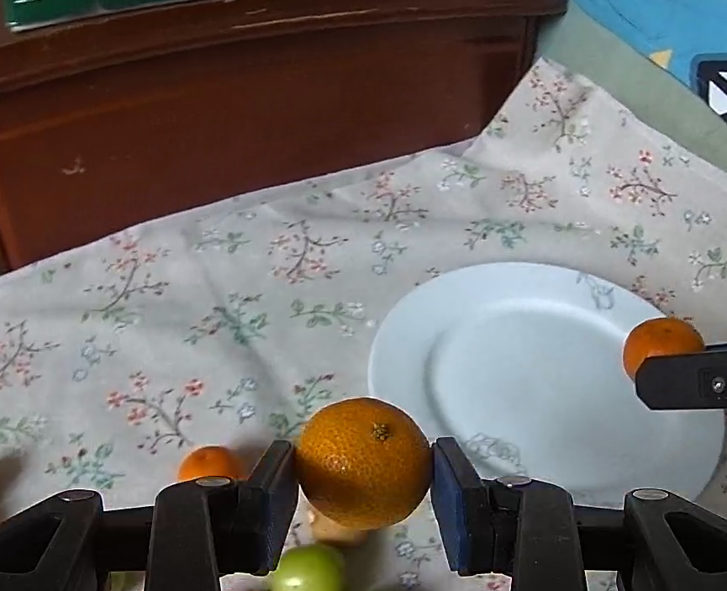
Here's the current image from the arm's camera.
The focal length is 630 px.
- Please tell me the depth of the point at (156, 95) as seen from the camera. Answer in cm.
- about 37.4 centimetres
- I'd like to know which is nearer the camera: the point at (486, 424) or the wooden cabinet at (233, 92).
- the point at (486, 424)
- How far from the camera would you say the point at (341, 480) is? Answer in cm.
- about 13.4 centimetres
- Depth estimate for the point at (345, 15), please. Answer in cm.
- about 38.6 centimetres
- Could you check if the point at (5, 249) is closer to the camera than 70 centimetres? True or false?
- true
- how far away is the point at (500, 281) from the camera in this shot
Answer in cm.
- about 40.0 centimetres
- How far away does the point at (69, 203) sit from the point where this was shot? Answer in cm.
- about 38.8 centimetres
